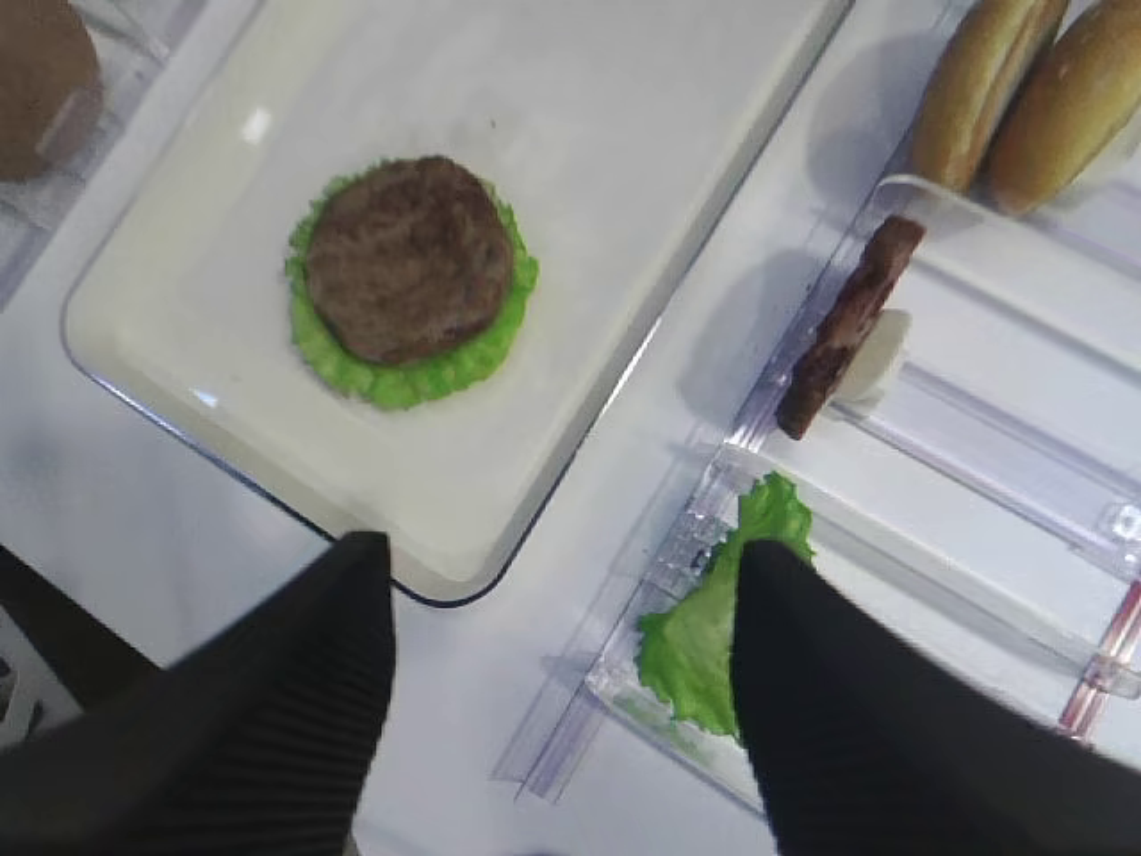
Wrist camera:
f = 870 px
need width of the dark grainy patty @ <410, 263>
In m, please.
0.087 m.
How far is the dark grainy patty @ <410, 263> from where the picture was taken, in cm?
37.7 cm.
